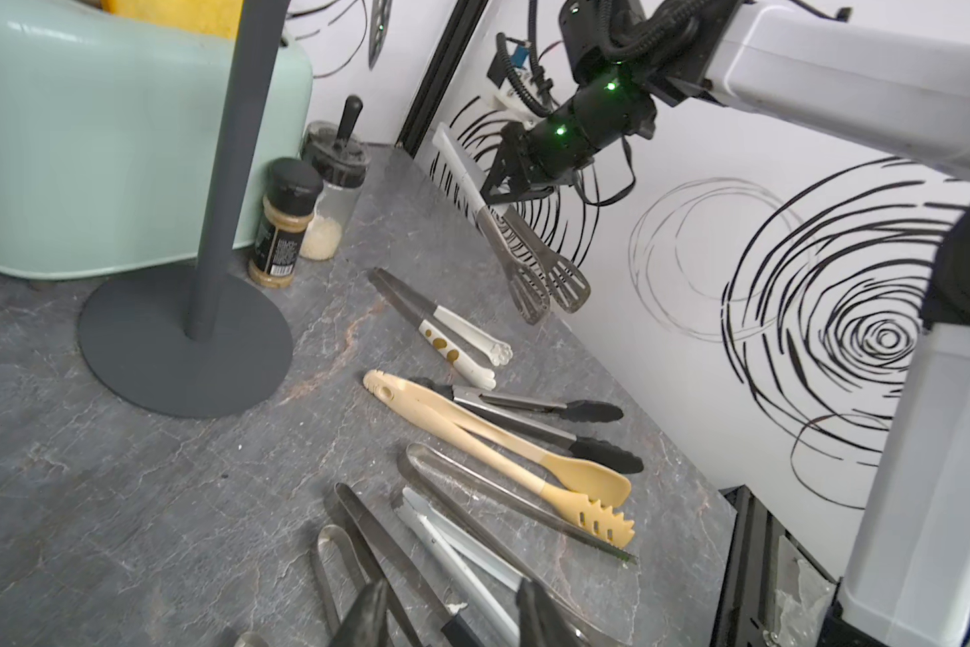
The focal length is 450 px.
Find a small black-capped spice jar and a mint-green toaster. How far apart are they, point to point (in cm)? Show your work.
Small black-capped spice jar: pixel (291, 193), depth ~ 34.3 cm
Mint-green toaster: pixel (62, 104), depth ~ 23.2 cm
Gap across the image ~ 8.2 cm
Depth gap = 34.3 - 23.2 = 11.1 cm
Total distance = sqrt(gap across the image**2 + depth gap**2) = sqrt(8.2**2 + 11.1**2) = 13.8 cm
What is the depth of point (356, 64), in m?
0.62
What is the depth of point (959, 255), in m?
0.25
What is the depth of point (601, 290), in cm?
67.1
